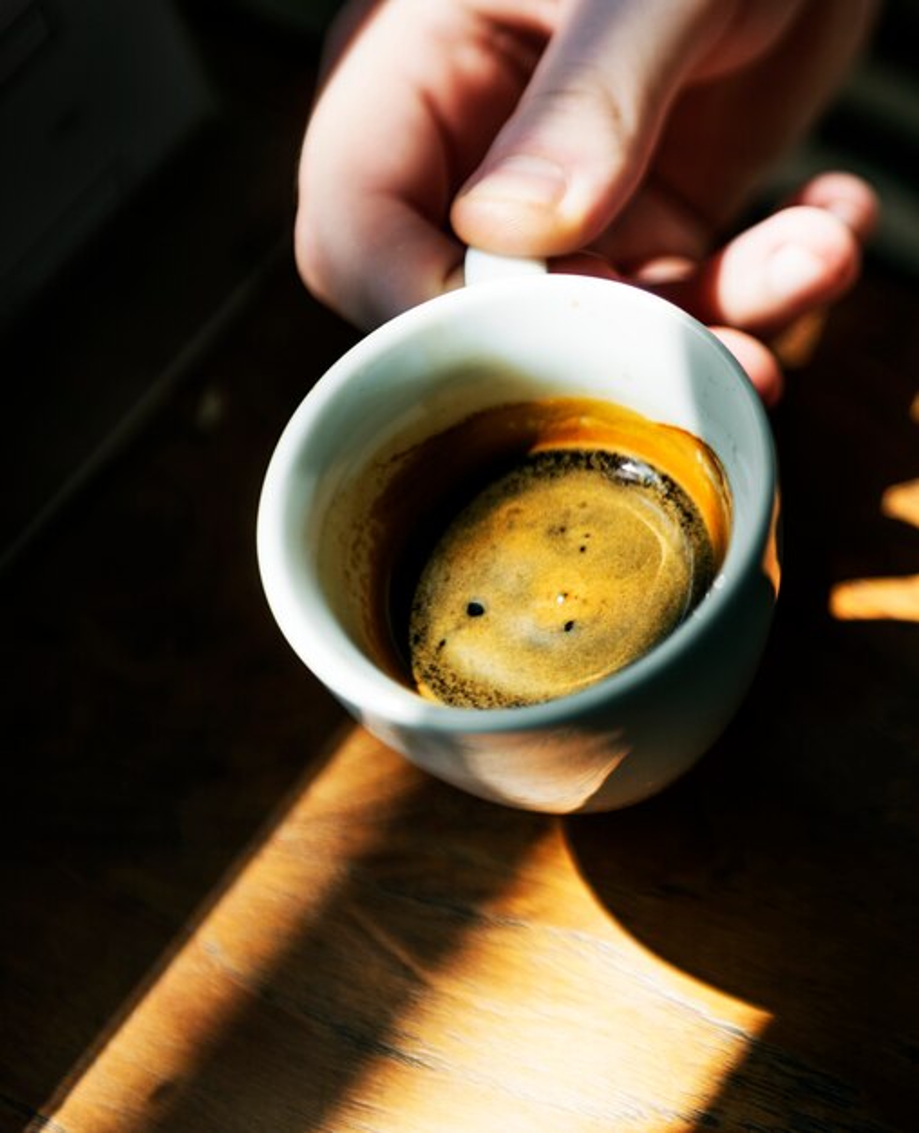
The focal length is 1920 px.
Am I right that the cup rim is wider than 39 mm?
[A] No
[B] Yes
B
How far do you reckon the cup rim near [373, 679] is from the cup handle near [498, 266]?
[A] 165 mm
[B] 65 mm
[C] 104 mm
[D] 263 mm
B
